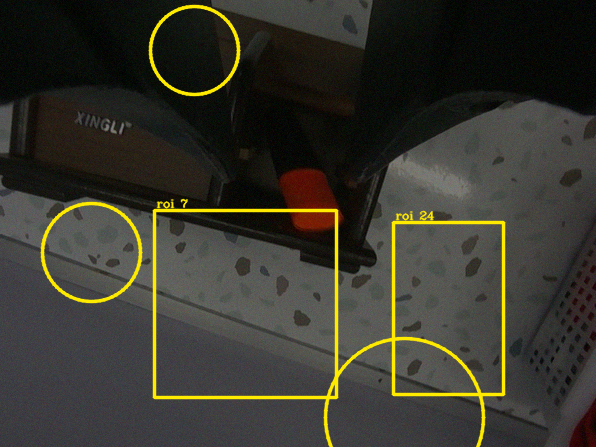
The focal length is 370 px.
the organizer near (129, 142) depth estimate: 18.4 cm
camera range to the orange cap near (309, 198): 18.4 cm
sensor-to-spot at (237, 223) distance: 18.4 cm
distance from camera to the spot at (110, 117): 18.2 cm
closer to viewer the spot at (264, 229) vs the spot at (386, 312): the spot at (264, 229)
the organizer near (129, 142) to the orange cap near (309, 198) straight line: 9.5 cm
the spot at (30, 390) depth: 25.5 cm
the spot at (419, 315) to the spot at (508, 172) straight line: 15.3 cm
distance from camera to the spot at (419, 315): 35.4 cm
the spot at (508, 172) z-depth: 31.5 cm
